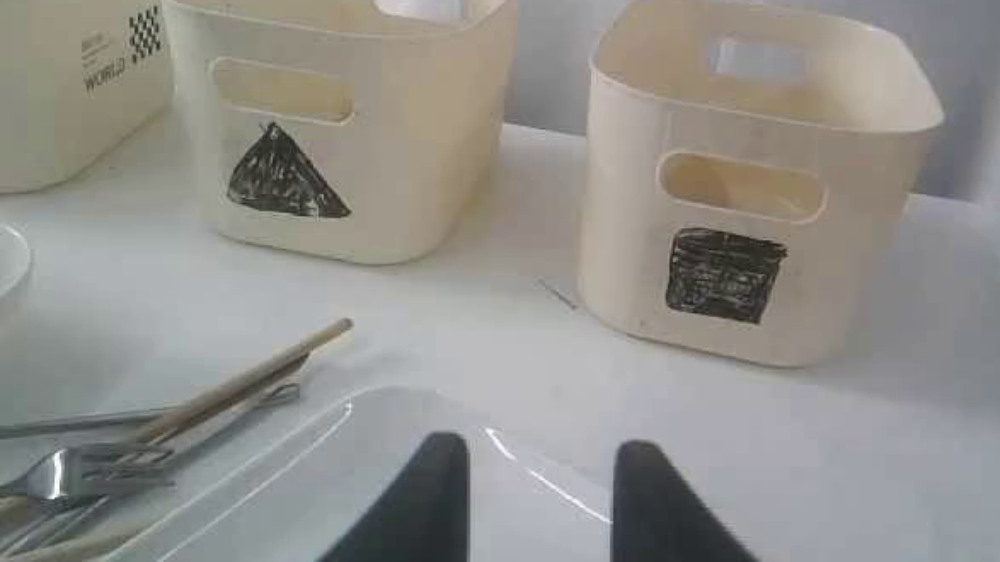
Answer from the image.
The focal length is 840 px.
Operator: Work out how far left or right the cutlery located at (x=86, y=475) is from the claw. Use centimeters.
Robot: 17.3 left
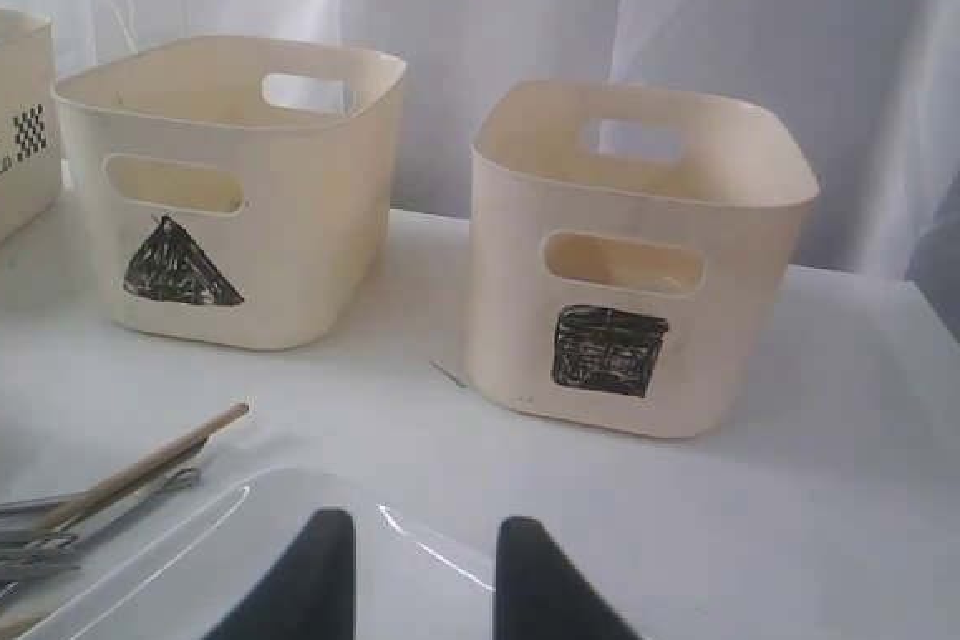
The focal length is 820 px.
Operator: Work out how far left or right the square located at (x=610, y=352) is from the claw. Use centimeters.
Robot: 9.3 right
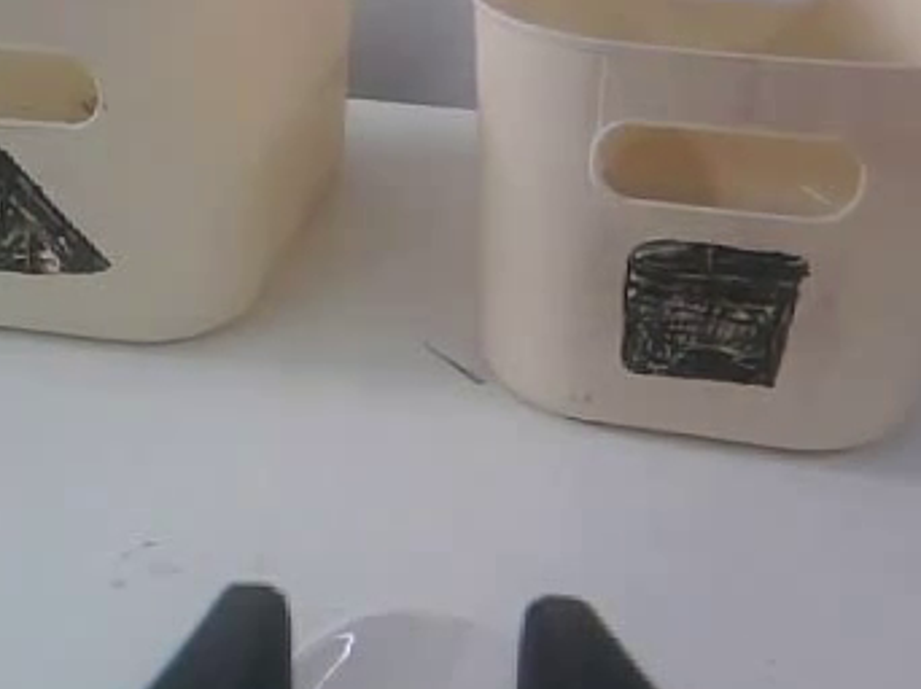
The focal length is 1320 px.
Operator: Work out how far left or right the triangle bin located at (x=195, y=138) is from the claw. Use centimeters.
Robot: 7.0 left
